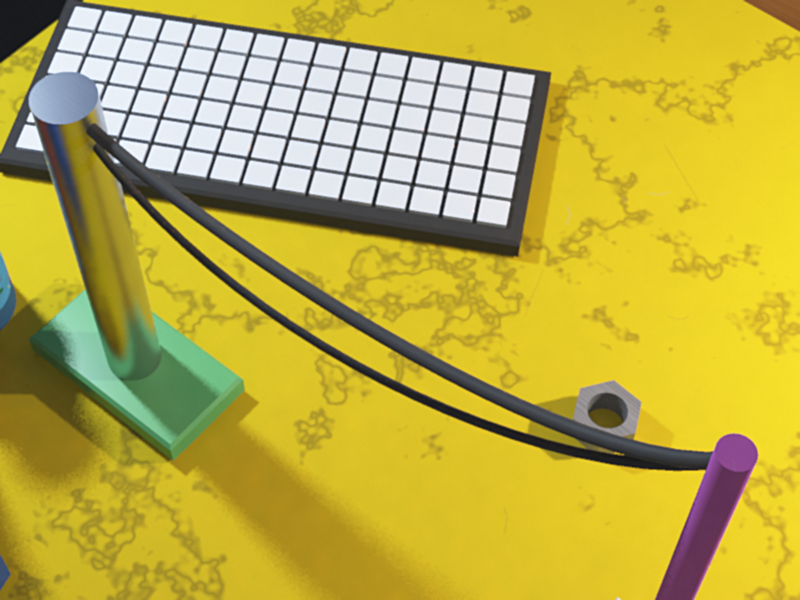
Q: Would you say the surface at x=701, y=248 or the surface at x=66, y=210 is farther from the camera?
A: surface at x=701, y=248
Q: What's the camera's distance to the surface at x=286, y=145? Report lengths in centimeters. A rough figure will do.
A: 86
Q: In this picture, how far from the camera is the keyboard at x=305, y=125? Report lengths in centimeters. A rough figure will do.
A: 86
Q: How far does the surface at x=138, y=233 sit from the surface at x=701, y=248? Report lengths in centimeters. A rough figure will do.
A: 32
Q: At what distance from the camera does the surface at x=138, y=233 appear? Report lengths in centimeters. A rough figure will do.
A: 84
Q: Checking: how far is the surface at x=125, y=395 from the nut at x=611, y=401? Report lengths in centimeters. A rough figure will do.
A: 25
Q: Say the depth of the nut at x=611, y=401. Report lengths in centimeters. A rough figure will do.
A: 77
